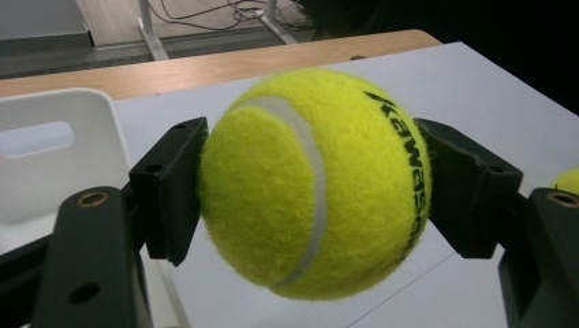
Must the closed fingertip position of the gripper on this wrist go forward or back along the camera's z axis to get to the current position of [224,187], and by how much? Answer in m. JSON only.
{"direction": "back", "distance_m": 0.026}

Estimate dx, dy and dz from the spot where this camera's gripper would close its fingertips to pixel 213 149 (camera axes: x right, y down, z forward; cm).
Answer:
(-2.6, 0.0, -2.2)

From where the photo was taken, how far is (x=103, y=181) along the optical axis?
221 millimetres

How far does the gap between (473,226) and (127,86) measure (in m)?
0.41

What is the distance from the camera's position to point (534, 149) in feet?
1.32

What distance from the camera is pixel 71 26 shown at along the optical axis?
4.699 feet

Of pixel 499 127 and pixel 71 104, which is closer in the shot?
pixel 71 104

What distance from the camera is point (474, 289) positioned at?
0.25 m

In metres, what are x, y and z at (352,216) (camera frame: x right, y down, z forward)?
(0.015, 0.012, 0.071)

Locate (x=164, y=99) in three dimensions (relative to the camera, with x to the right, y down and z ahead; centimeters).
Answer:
(-14.4, -7.5, 34.0)

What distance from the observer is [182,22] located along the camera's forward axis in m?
1.87

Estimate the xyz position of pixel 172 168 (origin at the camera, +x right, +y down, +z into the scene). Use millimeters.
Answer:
(-30, 1, 77)

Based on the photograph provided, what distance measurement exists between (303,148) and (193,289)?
0.603 feet

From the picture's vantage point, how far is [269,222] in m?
0.07

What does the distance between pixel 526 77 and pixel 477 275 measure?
3.498 ft

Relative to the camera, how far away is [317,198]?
71 mm

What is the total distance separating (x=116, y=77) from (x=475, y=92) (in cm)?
53.7

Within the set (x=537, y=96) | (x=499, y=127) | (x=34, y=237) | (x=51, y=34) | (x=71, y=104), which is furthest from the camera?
(x=51, y=34)

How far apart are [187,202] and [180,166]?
0.01 meters

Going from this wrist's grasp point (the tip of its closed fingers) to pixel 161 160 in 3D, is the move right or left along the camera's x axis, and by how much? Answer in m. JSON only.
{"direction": "left", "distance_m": 0.039}

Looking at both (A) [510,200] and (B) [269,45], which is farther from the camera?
(B) [269,45]

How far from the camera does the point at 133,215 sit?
74mm

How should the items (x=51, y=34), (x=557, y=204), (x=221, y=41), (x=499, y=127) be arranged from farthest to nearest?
(x=221, y=41), (x=51, y=34), (x=499, y=127), (x=557, y=204)

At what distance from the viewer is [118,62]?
57.69 inches

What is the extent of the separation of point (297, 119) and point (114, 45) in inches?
72.84

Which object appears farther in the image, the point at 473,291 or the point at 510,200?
the point at 473,291

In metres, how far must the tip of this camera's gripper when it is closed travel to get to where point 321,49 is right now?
0.47
